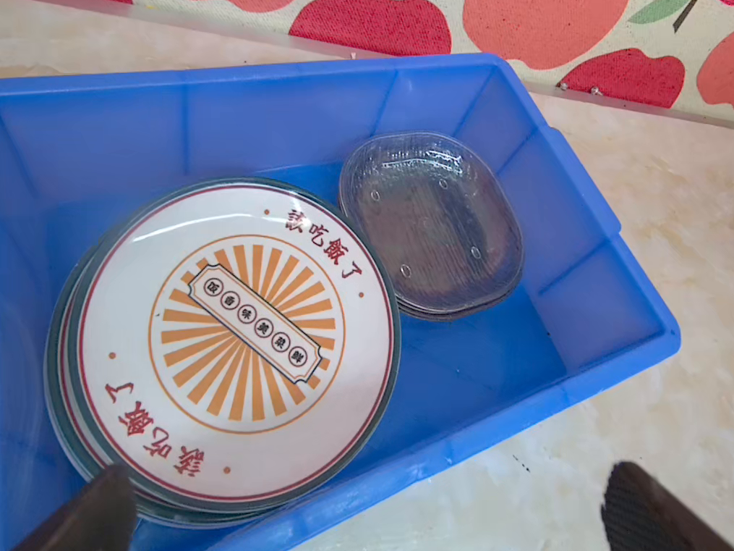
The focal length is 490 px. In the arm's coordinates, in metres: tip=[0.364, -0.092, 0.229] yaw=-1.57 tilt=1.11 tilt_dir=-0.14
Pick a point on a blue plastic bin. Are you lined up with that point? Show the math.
Blue plastic bin: at (71, 148)
Spot straight below the gripper: (284, 536)
Gap right in the picture ≈ -0.141 m
Gap up in the picture ≈ 0.188 m
Picture right, in the arm's axes = (cos(yaw), sin(yaw)) = (cos(-1.57), sin(-1.57)) = (0.001, -1.000)
Picture up, in the arm's axes = (-sin(yaw), cos(yaw)) = (1.000, 0.001)
Move = gap right × picture right + gap up × picture up = -0.141 × (0.001, -1.000) + 0.188 × (1.000, 0.001) = (0.188, 0.141) m
New position = tip + move = (0.364, -0.092) + (0.188, 0.141) = (0.552, 0.049) m
Length of the move = √(0.188² + 0.141²) = 0.235 m
Lined up (within 0.02 m)? 0.235 ≥ 0.02, so no
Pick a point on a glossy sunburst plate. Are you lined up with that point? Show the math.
Glossy sunburst plate: at (234, 335)
Spot straight below the gripper: (284, 536)
Gap right in the picture ≈ -0.030 m
Gap up in the picture ≈ 0.100 m
Picture right, in the arm's axes = (cos(yaw), sin(yaw)) = (cos(-1.57), sin(-1.57)) = (0.001, -1.000)
Picture up, in the arm's axes = (-sin(yaw), cos(yaw)) = (1.000, 0.001)
Move = gap right × picture right + gap up × picture up = -0.030 × (0.001, -1.000) + 0.100 × (1.000, 0.001) = (0.100, 0.030) m
New position = tip + move = (0.364, -0.092) + (0.100, 0.030) = (0.464, -0.062) m
Length of the move = √(0.100² + 0.030²) = 0.104 m
Lined up (within 0.02 m)? 0.104 ≥ 0.02, so no
